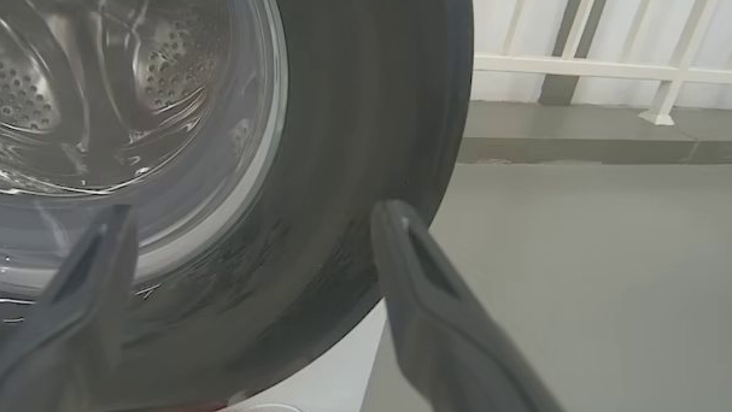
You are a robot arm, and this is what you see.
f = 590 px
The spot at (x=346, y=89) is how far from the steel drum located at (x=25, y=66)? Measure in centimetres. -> 21.9
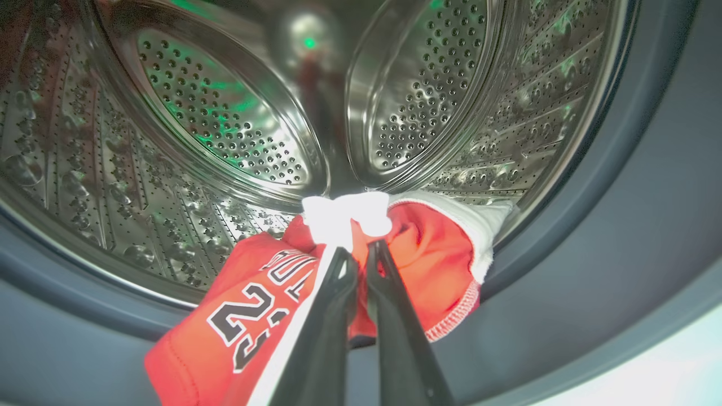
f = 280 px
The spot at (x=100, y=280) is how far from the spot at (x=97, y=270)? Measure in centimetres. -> 0.8
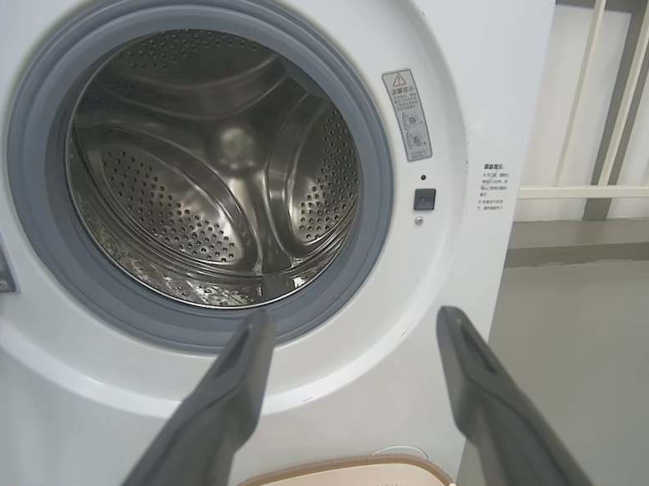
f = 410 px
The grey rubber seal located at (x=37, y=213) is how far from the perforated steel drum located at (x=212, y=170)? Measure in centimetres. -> 38.1
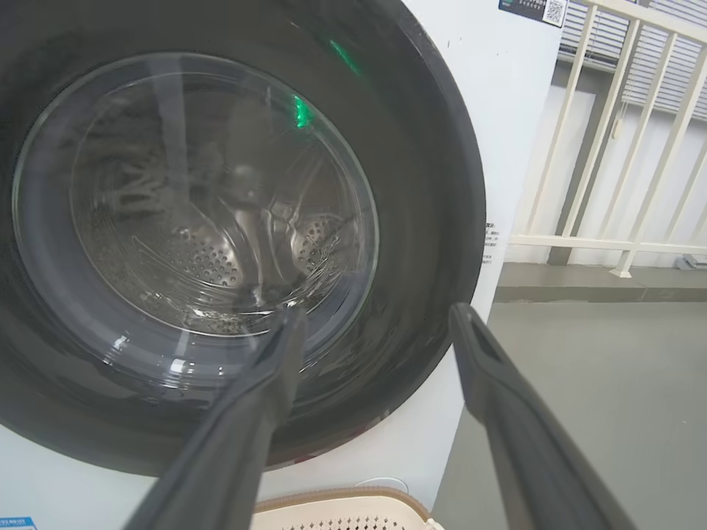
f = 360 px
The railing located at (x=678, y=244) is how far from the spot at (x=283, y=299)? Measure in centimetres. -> 197.3
